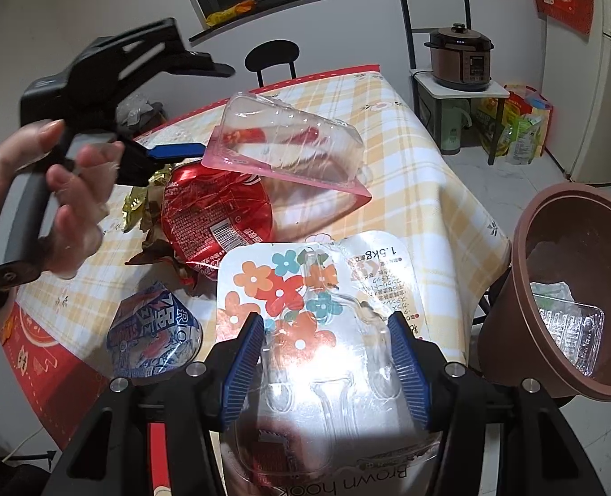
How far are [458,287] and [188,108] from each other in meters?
1.635

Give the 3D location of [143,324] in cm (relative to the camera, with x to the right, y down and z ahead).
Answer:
(-15.3, 7.2, 22.1)

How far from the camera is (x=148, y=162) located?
0.223 metres

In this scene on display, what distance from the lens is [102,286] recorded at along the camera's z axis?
12.59 inches

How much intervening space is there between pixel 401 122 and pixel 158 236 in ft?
0.902

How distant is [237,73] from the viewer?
3.915ft

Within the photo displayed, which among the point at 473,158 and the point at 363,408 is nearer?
the point at 363,408

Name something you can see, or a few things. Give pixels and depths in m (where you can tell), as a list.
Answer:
- cooker (462,58): 0.745 m
- red can (218,212): 0.221 m
- blue crushed wrapper (155,337): 0.210 m
- brown bin (594,288)
- flowered blister card (316,306): 0.142 m

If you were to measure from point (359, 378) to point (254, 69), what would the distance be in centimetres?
120.0

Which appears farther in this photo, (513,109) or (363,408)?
(513,109)

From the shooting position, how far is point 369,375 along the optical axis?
0.378 feet

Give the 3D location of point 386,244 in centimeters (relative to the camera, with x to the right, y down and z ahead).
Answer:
(4.9, -0.2, 16.2)

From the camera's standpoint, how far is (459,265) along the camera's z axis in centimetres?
22.7

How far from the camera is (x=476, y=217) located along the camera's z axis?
21.4cm

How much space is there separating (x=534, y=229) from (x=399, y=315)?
261mm

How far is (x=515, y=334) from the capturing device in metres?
0.197

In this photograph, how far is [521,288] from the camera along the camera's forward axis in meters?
0.182

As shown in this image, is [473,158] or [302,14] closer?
[302,14]
